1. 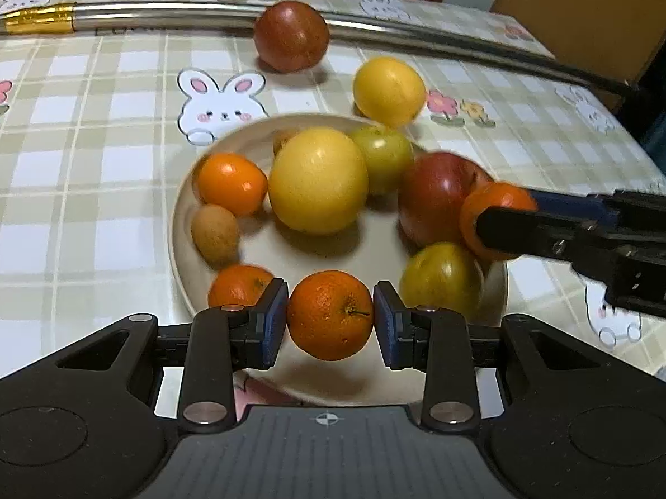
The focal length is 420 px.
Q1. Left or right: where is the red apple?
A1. right

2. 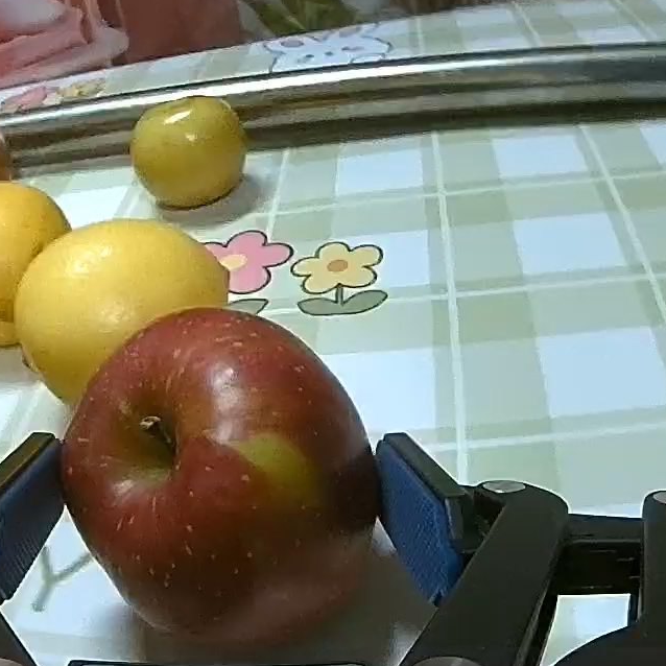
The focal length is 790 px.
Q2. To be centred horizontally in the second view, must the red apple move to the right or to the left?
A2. right

